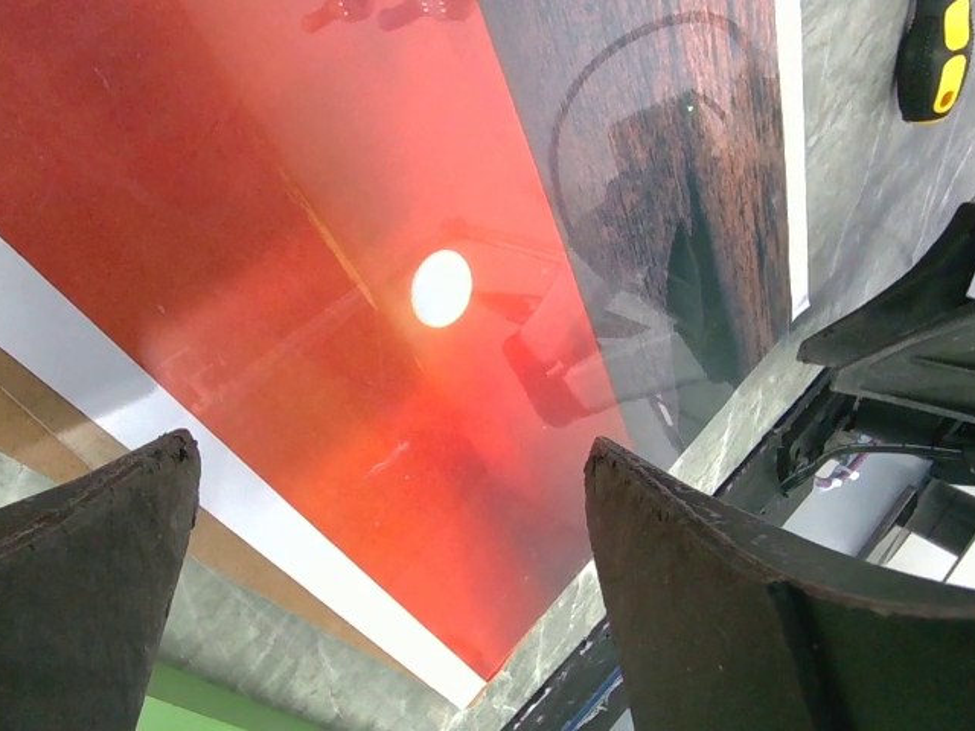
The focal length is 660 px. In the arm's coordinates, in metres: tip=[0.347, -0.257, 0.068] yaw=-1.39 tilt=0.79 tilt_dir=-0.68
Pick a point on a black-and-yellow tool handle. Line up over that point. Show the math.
Black-and-yellow tool handle: at (933, 61)
Where the gripper would land: (289, 375)
Error right in the picture: about 0.359 m
Error up in the picture: about 0.092 m
Picture right, in the arm's axes = (cos(yaw), sin(yaw)) = (cos(-1.39), sin(-1.39)) = (0.180, -0.984)
Picture up, in the arm's axes = (-sin(yaw), cos(yaw)) = (0.984, 0.180)
Move = error right * picture right + error up * picture up = 0.359 * (0.180, -0.984) + 0.092 * (0.984, 0.180) = (0.155, -0.337) m
Target = tip + move = (0.347, -0.257) + (0.155, -0.337) = (0.502, -0.594) m
Length of the move = sqrt(0.155^2 + (-0.337)^2) = 0.371 m
Lined up before moving (within 0.02 m)? 0.371 >= 0.02, so no
